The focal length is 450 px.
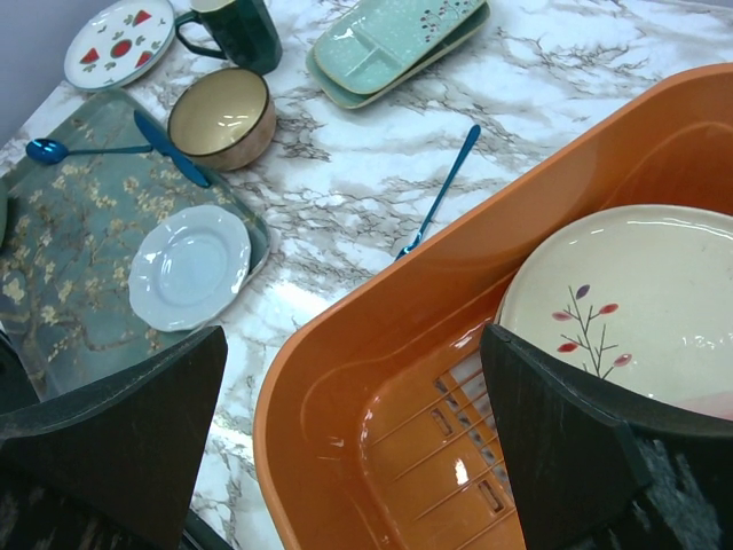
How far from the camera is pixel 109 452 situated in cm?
8.3

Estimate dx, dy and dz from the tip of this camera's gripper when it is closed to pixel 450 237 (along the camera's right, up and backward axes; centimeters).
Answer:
(5.4, 4.3, -11.7)

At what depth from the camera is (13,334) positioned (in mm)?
543

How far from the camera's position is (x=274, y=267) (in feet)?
1.60

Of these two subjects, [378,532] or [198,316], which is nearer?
[378,532]

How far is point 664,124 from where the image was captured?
11.30 inches

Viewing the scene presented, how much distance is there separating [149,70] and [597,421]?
0.80 m

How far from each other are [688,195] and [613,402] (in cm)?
33.3

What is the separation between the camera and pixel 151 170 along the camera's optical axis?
590 millimetres

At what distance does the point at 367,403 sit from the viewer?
37.7cm

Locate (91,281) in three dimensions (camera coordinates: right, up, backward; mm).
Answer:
(-338, -5, -541)

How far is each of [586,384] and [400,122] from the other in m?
0.48

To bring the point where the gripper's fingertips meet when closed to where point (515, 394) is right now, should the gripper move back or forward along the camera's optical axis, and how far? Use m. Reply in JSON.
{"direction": "back", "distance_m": 0.035}

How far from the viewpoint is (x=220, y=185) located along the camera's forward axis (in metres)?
0.54

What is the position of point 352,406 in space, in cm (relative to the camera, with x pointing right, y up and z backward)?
(-1.4, -10.2, -35.5)

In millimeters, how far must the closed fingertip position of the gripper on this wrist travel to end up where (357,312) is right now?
124

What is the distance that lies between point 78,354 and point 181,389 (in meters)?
0.49

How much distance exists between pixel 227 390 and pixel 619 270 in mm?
363

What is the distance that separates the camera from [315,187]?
517mm

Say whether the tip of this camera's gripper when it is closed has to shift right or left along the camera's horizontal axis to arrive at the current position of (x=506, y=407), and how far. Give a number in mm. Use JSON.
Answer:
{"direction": "right", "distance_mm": 43}

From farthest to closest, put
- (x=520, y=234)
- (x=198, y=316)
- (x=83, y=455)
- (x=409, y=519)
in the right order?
(x=198, y=316), (x=409, y=519), (x=520, y=234), (x=83, y=455)

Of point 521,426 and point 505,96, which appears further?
point 505,96

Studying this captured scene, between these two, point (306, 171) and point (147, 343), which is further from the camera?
point (306, 171)

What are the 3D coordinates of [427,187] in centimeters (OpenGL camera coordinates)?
(6.2, 9.6, -47.8)

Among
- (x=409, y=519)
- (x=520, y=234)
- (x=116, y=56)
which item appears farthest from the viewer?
(x=116, y=56)

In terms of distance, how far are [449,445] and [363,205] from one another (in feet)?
0.85

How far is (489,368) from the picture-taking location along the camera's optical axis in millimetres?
139
